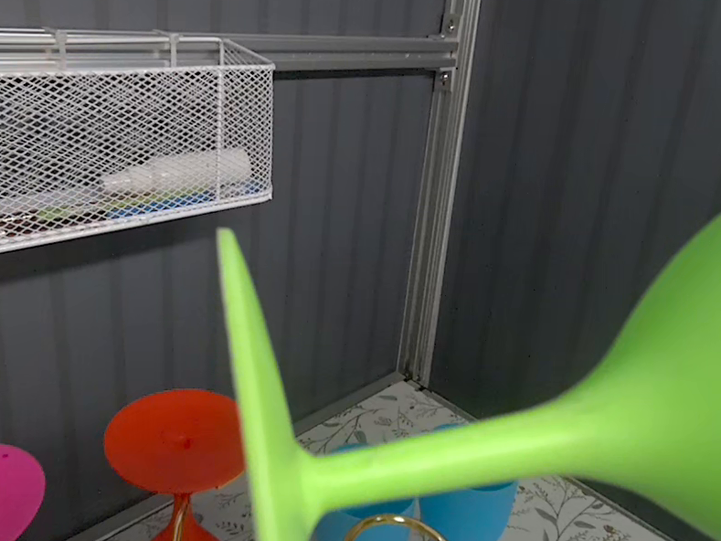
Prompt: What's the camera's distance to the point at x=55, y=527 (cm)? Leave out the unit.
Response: 62.6

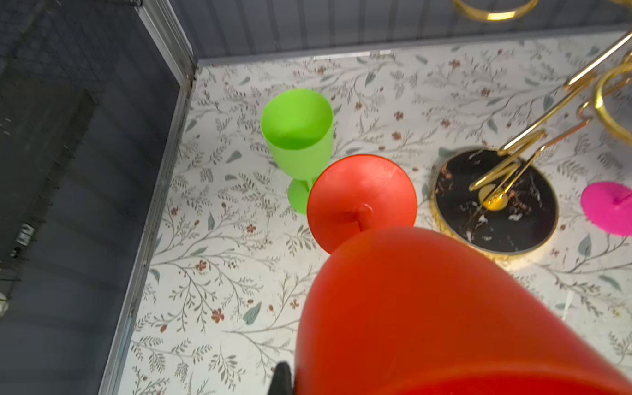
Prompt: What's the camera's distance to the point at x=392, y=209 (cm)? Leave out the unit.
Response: 21.0

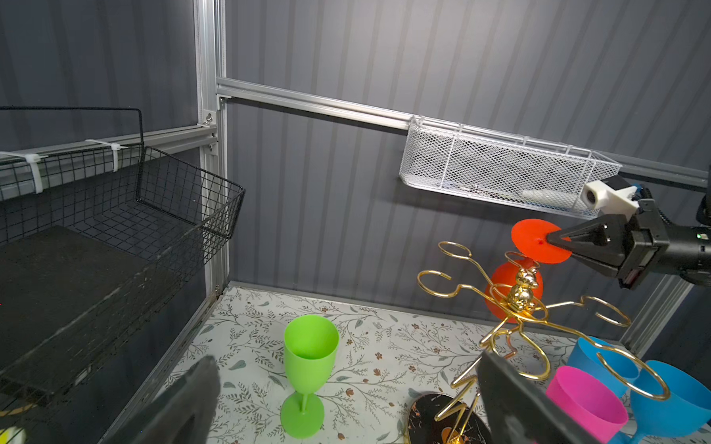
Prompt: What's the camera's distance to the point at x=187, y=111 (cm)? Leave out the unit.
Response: 51.1

